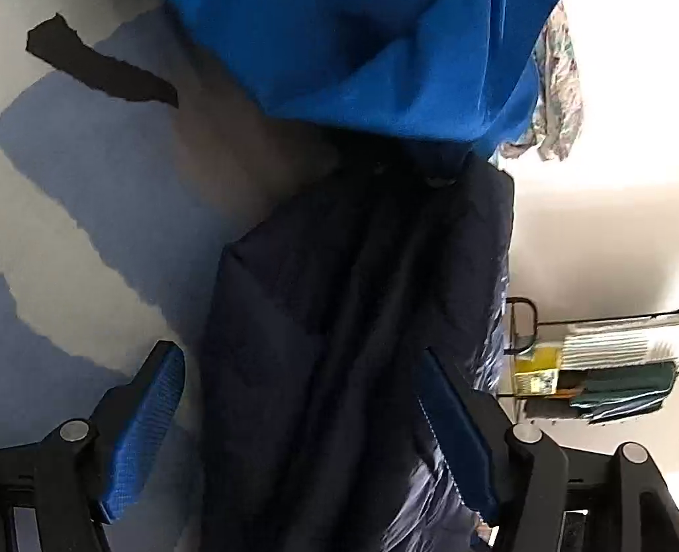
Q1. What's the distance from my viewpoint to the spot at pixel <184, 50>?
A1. 11.2 cm

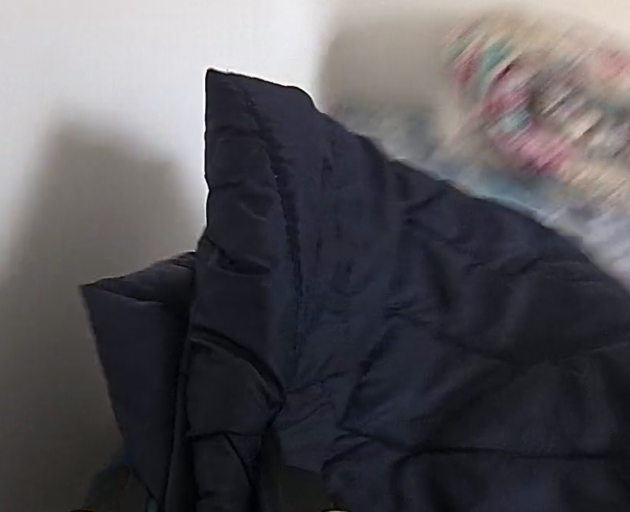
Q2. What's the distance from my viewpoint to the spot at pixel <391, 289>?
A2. 19.8 cm

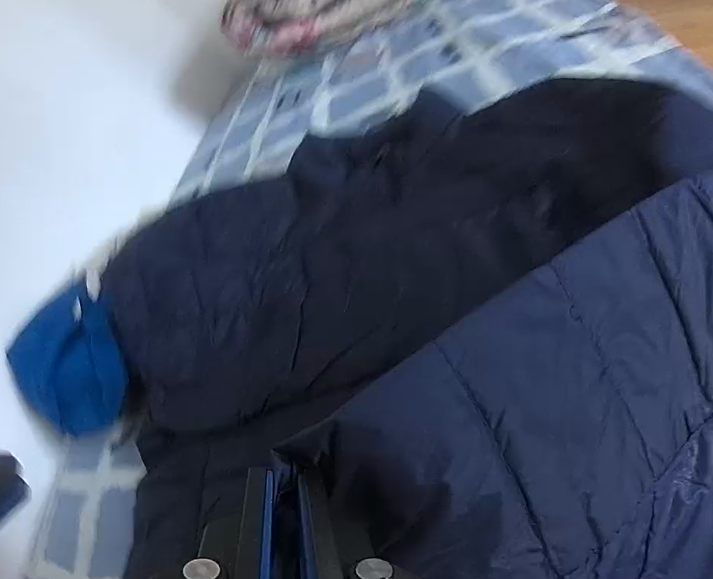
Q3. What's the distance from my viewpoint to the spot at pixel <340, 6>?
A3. 91.0 cm

